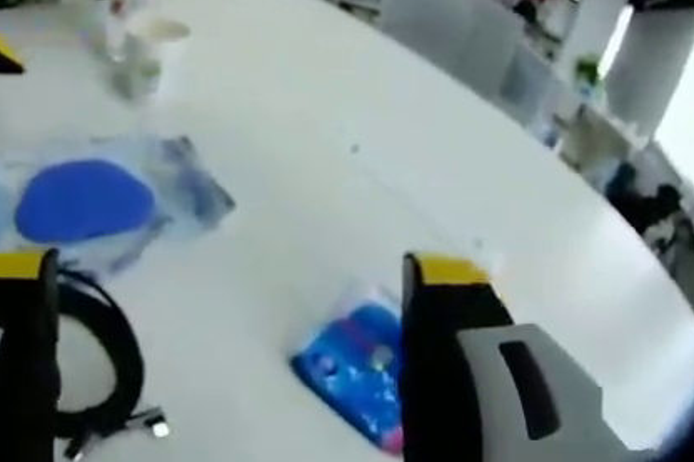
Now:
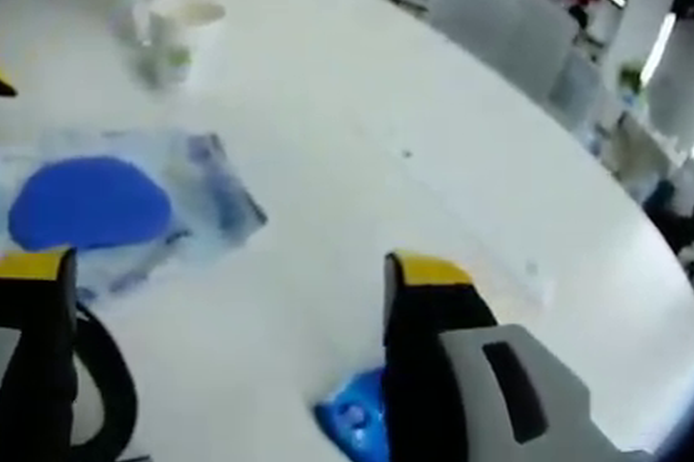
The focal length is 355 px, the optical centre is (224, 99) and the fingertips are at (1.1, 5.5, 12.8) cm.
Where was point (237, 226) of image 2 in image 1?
[209, 212]
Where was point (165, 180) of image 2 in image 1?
[148, 177]
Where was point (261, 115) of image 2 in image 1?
[225, 119]
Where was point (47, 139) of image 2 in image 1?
[42, 146]
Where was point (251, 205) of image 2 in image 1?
[221, 194]
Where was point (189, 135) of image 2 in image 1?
[162, 139]
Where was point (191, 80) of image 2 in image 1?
[161, 90]
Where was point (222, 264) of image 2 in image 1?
[200, 244]
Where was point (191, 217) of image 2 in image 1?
[170, 207]
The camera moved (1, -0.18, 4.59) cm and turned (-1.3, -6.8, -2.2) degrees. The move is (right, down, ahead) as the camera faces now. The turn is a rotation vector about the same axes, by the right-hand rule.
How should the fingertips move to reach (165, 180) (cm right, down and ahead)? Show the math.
In image 1: (148, 177)
Lens distortion: too large to triangulate
Estimated depth ≈ 24.9 cm
Right of the camera ≈ -4.2 cm
Down from the camera ≈ 5.9 cm
From the fingertips = (right, down, depth) - fingertips = (-4.2, 5.9, 24.9) - (1.1, 5.5, 12.8) = (-5.3, 0.4, 12.1) cm
Between the fingers? no
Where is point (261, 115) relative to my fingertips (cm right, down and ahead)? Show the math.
In image 1: (225, 119)
Lens distortion: small
Without the rotation = (225, 119) rotated by (1.3, 6.8, 2.2) degrees = (267, 112)
Parallax in x = 267 - 261 = 6 px, too small to triangulate
Estimated depth ≈ 34.9 cm
Right of the camera = (x - centre x) · depth / focal length = (261 - 224) · 34.9 / 355 = 3.6 cm
Down from the camera = (y - centre y) · depth / focal length = (115 - 99) · 34.9 / 355 = 1.6 cm
From the fingertips = (right, down, depth) - fingertips = (3.6, 1.6, 34.9) - (1.1, 5.5, 12.8) = (2.5, -3.9, 22.1) cm
Between the fingers? no
